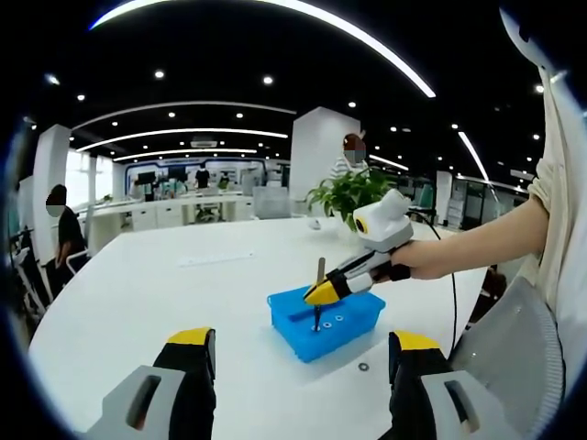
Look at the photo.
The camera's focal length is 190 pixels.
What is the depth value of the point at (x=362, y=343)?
About 10.6 in.
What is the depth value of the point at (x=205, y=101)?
About 102.0 in.
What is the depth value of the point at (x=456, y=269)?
About 8.4 in.
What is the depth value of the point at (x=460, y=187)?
About 159.6 in.
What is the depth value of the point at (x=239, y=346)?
About 9.8 in.
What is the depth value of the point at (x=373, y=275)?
About 9.6 in.
